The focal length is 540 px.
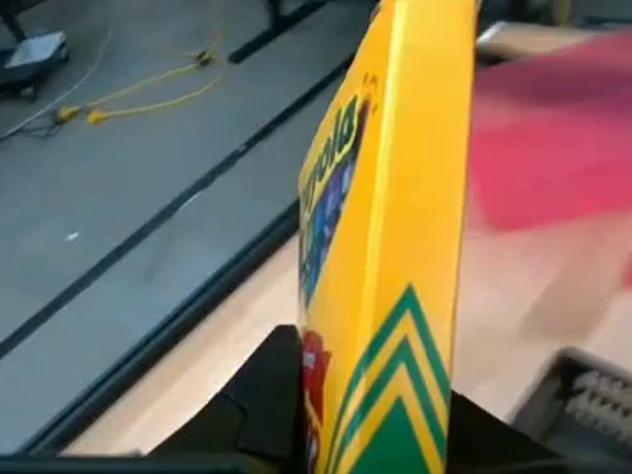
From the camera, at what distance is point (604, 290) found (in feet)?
1.567

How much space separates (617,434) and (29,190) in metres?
2.591

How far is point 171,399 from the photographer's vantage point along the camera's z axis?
466 mm

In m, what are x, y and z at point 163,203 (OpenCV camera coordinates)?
(-0.625, -0.137, 2.174)

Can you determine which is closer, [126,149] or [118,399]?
[118,399]

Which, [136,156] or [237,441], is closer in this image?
[237,441]

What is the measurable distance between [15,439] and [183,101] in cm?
189.4

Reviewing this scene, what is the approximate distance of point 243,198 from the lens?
211.2cm

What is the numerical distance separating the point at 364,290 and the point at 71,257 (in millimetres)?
2167

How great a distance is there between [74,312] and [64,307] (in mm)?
59

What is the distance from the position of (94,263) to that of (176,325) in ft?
5.284

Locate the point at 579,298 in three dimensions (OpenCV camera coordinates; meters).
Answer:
(0.221, 0.053, 0.476)

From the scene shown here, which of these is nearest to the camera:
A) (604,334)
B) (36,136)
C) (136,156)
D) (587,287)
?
(604,334)

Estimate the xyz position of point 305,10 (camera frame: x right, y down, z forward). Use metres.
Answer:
(-0.071, -1.412, 3.433)

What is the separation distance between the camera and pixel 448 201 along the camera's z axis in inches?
2.73

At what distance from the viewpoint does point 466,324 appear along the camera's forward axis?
1.560ft

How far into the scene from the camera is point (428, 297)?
6.8 cm

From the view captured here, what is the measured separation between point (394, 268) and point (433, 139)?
17 millimetres

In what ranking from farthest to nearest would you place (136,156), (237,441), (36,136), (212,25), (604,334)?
(212,25), (36,136), (136,156), (604,334), (237,441)

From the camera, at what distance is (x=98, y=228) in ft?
6.962

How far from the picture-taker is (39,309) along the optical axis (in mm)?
1831

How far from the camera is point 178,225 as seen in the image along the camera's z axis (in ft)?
6.742

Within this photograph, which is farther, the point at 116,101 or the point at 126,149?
the point at 116,101
